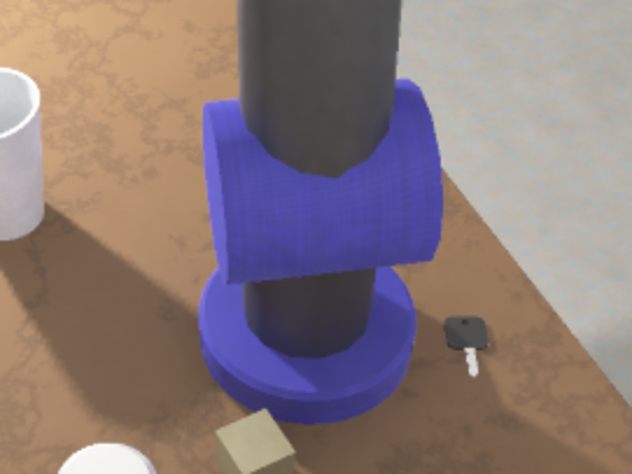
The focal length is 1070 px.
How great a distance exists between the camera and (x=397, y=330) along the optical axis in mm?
723

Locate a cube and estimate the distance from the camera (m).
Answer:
(255, 456), 0.650 m

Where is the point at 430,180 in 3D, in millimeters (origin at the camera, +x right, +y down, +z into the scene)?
(59, -30, 603)

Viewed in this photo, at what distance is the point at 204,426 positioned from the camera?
2.309 feet

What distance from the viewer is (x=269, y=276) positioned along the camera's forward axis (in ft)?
2.044

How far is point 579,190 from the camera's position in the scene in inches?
72.39

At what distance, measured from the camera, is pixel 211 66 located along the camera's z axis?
96.1 cm

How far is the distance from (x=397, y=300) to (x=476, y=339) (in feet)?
0.208

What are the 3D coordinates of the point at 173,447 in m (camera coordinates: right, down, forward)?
(-0.092, 0.137, 0.691)

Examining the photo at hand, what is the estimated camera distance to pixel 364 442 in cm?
70.4

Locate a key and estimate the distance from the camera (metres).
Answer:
(467,339), 0.762 metres

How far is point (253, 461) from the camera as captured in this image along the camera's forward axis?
0.648 m

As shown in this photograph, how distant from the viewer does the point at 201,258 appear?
80.4 centimetres
